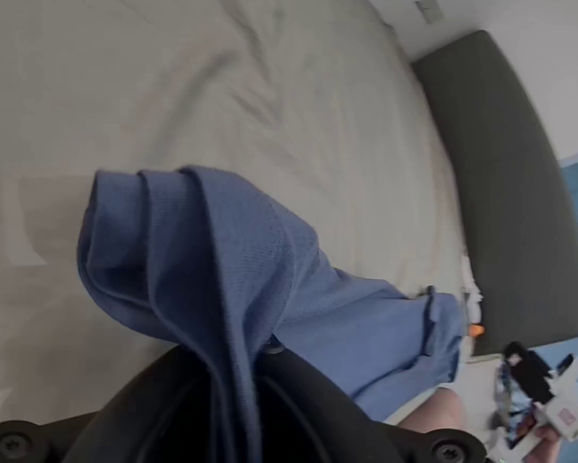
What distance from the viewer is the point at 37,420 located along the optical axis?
91 millimetres

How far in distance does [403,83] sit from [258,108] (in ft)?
2.947

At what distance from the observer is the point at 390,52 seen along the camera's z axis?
94.7 centimetres

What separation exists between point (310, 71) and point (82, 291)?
0.357 metres

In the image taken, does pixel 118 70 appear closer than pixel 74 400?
No

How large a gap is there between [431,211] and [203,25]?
685 mm

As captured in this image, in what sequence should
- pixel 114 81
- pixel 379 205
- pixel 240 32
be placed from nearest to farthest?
1. pixel 114 81
2. pixel 240 32
3. pixel 379 205

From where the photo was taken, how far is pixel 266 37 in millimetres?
294

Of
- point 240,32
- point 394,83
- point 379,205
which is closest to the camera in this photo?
point 240,32

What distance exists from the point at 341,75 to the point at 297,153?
10.02 inches

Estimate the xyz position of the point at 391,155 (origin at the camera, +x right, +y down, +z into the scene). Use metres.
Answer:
(0.199, -0.138, 0.545)

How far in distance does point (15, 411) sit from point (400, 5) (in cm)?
171.7

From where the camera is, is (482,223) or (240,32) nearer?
(240,32)

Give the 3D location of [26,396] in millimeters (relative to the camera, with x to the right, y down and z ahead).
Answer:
(-115, 84, 90)

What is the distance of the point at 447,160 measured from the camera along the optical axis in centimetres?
123.0

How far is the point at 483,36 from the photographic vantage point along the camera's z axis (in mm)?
1163

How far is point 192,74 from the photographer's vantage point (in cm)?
19.8

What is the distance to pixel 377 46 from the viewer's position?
798 mm

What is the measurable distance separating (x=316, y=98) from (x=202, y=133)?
0.672 ft

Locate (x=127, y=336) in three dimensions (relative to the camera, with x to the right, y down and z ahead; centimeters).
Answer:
(-8.2, 5.8, 13.8)

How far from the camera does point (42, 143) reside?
0.112 meters

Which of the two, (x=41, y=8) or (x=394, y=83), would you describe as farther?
(x=394, y=83)

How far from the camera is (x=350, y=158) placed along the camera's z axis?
38.4 cm
